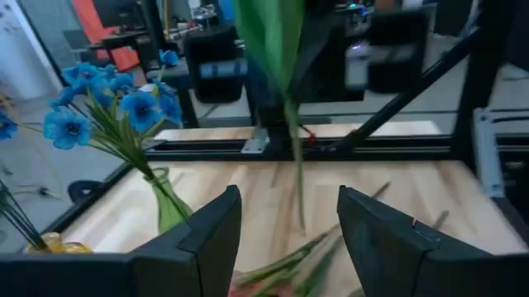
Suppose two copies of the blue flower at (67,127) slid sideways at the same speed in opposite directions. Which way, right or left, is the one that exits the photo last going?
right
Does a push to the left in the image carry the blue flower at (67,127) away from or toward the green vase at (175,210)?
away from
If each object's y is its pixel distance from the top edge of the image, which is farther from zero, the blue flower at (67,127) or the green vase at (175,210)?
the green vase
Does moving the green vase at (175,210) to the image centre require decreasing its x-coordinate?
no
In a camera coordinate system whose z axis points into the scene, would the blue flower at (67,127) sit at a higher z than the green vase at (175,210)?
no
